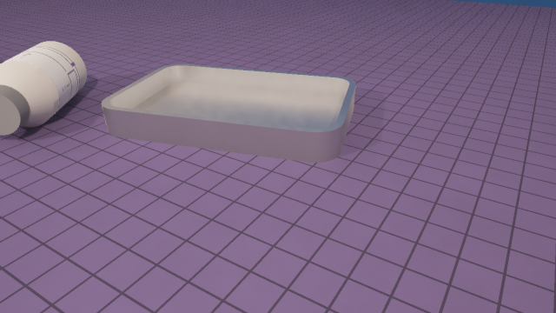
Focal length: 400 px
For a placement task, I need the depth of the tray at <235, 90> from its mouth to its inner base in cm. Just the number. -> 1.6
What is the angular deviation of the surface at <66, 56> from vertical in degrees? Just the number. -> 40
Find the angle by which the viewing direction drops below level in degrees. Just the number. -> 29
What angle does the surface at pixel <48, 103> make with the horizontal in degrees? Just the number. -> 82
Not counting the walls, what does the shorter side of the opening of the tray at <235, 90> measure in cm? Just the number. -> 10.0
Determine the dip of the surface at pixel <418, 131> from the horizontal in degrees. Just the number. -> 0
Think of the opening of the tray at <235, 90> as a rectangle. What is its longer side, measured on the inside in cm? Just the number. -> 15.9
